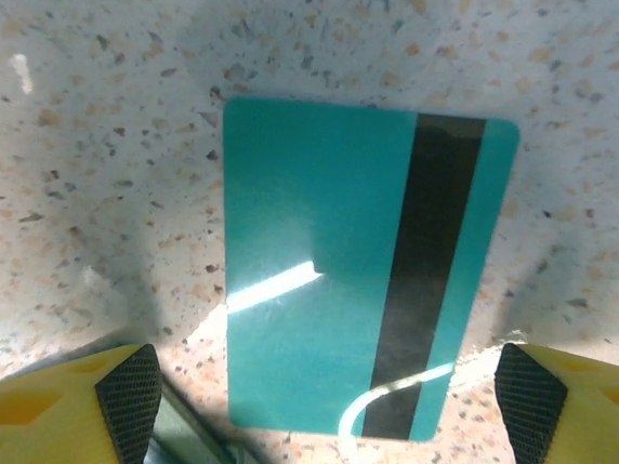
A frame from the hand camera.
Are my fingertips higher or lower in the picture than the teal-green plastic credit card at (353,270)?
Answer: The fingertips are lower in the picture.
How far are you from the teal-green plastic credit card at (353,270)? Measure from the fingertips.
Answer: 0.02 m from the fingertips.
